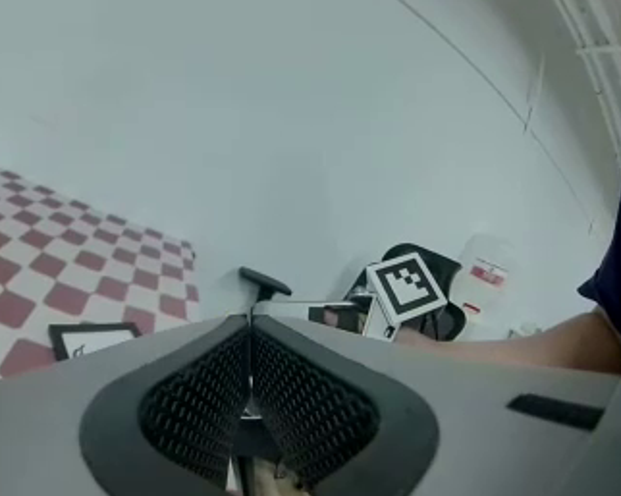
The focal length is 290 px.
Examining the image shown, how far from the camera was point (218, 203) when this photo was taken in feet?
3.370

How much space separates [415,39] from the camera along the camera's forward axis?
3.748 feet

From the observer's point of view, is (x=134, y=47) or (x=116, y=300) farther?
(x=134, y=47)

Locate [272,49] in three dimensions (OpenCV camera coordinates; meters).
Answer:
(-0.116, -0.725, 0.899)

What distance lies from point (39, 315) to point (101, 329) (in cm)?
10.4

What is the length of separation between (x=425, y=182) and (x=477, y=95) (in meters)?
0.621

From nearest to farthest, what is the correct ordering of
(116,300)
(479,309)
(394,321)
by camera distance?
(394,321) < (116,300) < (479,309)

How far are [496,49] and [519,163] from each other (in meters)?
0.758

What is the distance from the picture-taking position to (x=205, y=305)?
3.809ft

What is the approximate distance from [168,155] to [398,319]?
91.3cm

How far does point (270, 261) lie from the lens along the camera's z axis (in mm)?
1206

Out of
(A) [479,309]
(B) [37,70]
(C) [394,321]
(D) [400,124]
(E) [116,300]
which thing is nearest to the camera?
(C) [394,321]

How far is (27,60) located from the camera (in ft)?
1.781

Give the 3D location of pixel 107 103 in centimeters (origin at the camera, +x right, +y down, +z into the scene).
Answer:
(-67.3, -45.8, 73.0)

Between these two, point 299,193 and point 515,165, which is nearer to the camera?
point 299,193

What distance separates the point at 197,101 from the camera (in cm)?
86.0

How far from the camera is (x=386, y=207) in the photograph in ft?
4.474

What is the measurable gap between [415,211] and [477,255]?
1.838 ft

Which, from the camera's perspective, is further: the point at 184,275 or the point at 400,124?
the point at 400,124

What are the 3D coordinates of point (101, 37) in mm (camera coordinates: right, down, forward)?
(-686, -676, 633)

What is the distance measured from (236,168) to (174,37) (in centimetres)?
53.1

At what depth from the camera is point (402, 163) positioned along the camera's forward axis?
1319 millimetres

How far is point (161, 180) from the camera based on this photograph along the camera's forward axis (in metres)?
0.908
